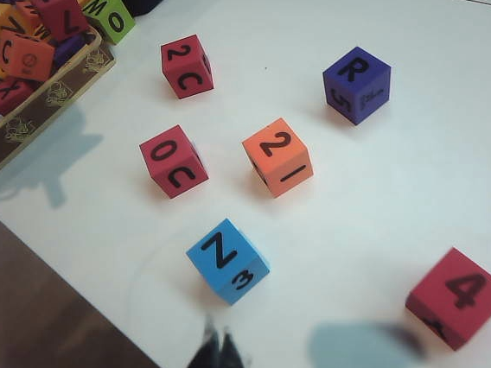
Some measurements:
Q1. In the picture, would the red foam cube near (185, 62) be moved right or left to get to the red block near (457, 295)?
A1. Right.

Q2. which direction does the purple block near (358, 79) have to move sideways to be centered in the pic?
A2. Left.

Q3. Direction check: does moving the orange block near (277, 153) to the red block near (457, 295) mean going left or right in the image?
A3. Right.

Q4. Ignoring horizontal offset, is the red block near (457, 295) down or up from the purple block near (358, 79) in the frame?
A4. Down.

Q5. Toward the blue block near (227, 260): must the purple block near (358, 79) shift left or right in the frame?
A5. Left.

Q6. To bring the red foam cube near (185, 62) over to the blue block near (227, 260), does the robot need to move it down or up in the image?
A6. Down.

